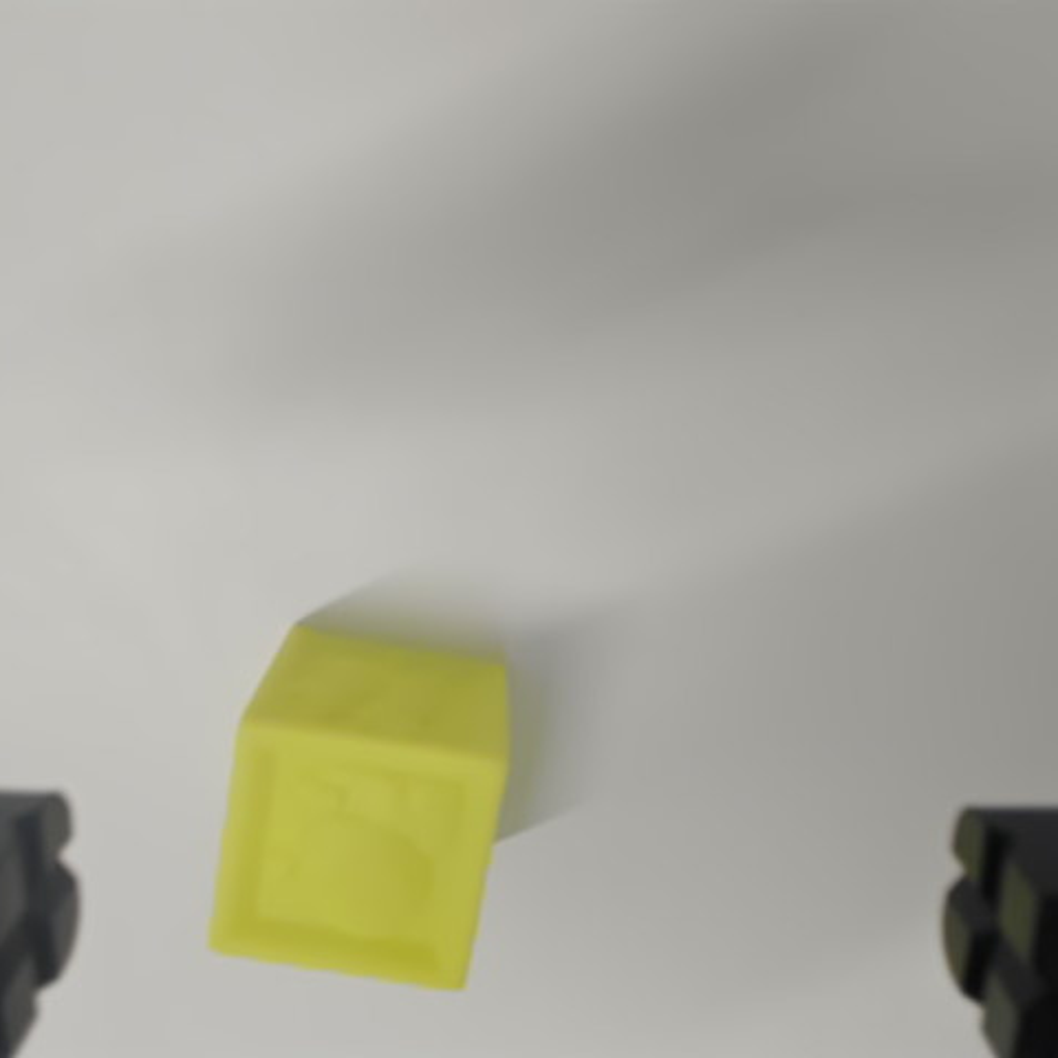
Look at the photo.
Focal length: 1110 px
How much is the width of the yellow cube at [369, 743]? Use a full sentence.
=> The width across the yellow cube at [369, 743] works out to 5.4 cm.
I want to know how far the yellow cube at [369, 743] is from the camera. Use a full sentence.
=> The z-distance from the camera to the yellow cube at [369, 743] is 22.4 cm.
